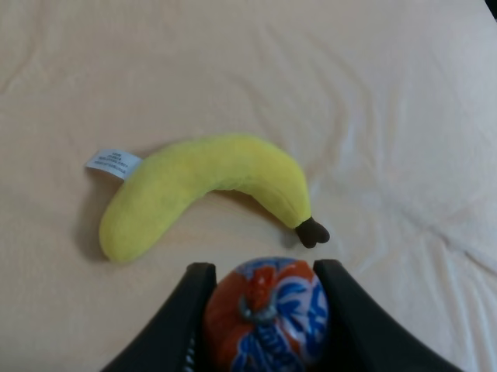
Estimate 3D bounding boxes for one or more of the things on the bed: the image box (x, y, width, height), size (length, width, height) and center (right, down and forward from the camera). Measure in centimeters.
1. yellow plush banana: [99, 134, 230, 128]; [17.3, 8.2, 4.8]; [-2.1, 0.8, 35.3] cm

